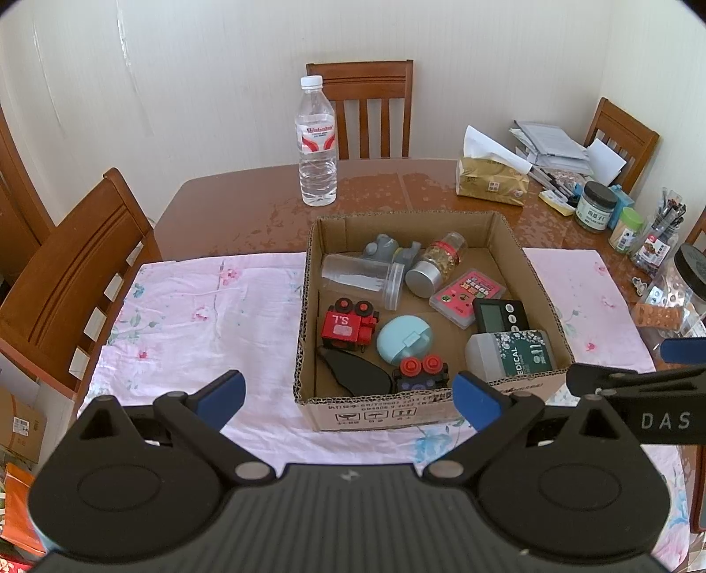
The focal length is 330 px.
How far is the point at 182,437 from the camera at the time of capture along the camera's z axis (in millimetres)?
70

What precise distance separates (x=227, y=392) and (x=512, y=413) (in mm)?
102

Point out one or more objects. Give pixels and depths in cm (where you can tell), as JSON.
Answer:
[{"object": "water bottle", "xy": [316, 146]}, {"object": "red toy train", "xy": [346, 326], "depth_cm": 32.3}, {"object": "black case", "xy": [353, 375], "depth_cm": 31.1}, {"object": "pink floral cloth", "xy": [203, 309], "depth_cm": 40.1}, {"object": "black timer", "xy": [496, 315], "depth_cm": 33.4}, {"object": "green medical pack", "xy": [513, 355], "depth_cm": 27.8}]

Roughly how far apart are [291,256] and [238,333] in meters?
0.137

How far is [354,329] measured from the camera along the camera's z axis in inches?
12.63

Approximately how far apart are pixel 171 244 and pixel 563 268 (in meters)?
0.641

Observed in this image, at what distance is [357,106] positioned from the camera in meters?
1.075

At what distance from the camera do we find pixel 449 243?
0.381 m

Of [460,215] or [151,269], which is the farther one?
[151,269]

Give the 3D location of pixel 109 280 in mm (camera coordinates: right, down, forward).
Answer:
(-434, -28, 479)

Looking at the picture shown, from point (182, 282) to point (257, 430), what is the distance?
253 millimetres

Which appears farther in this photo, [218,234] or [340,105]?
[340,105]

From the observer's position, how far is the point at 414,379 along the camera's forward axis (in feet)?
0.946

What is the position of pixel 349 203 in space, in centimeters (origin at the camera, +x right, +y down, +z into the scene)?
(0.0, -15.9, 54.9)

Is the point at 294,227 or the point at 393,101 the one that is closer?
the point at 294,227

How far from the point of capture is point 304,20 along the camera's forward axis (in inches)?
33.21

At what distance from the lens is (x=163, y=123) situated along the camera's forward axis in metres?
1.080

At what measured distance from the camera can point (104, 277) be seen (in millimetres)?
469
